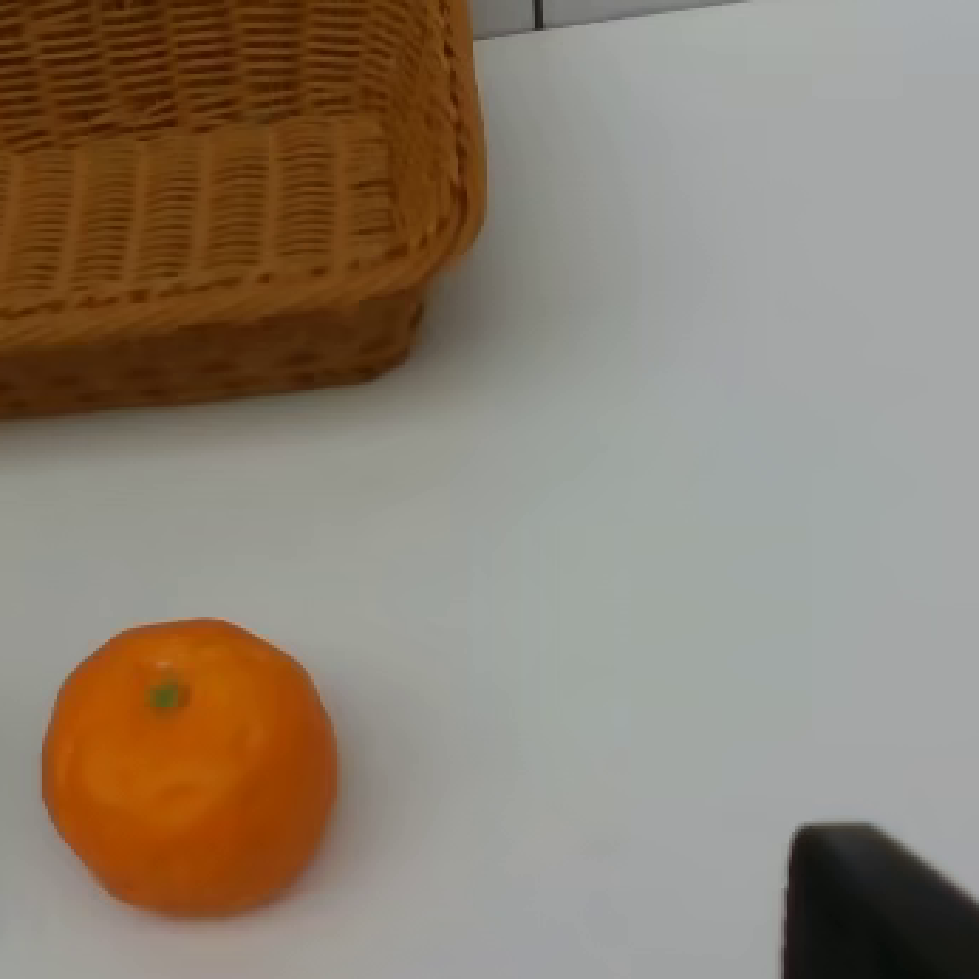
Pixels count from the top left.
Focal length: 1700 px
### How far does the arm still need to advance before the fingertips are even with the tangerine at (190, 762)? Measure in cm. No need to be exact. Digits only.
24

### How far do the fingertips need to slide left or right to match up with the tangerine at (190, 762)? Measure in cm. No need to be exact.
2 left

